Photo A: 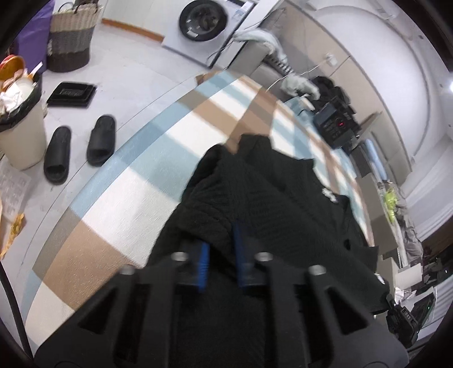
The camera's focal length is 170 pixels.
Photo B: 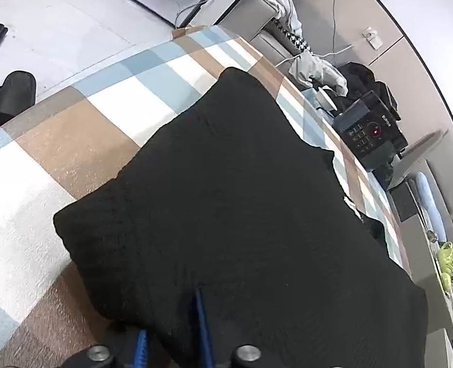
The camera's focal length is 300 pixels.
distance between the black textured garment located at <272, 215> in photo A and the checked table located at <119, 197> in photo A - 14.9 centimetres.
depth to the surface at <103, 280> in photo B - 10.1 centimetres.
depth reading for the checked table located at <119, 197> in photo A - 14.6 centimetres.
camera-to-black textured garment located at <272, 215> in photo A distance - 16.2 centimetres.
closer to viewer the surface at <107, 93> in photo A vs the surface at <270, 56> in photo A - The surface at <107, 93> in photo A.
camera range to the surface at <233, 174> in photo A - 14.2 centimetres.
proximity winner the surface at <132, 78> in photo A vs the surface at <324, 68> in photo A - The surface at <132, 78> in photo A.
